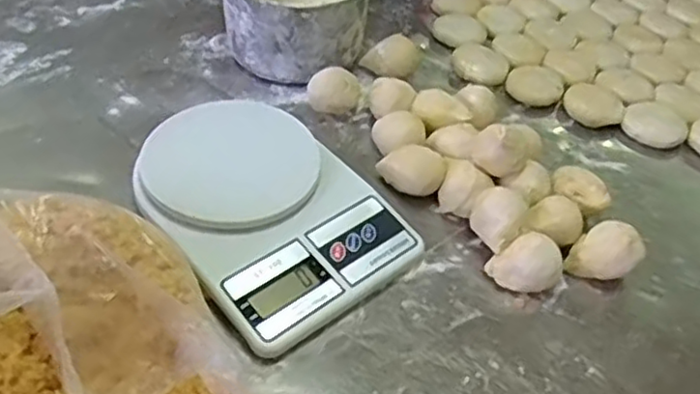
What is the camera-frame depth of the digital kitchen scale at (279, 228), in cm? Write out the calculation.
Edges: (186, 109), (347, 310)
Actual size parallel to the image plane ≈ 19.6 cm
Size in the image = √((347 − 186)² + (310 − 109)²) = 258 px
Focal length ≈ 660 px
Distance from the camera = focal length × actual size ÷ size in the image = 660 × 19.6 ÷ 258 = 50.1 cm
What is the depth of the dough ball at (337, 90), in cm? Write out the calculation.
Edges: (306, 90), (362, 90)
Actual size parallel to the image plane ≈ 5.1 cm
Size in the image = 362 − 306 = 56 px
Distance from the camera = focal length × actual size ÷ size in the image = 660 × 5.1 ÷ 56 = 60.1 cm
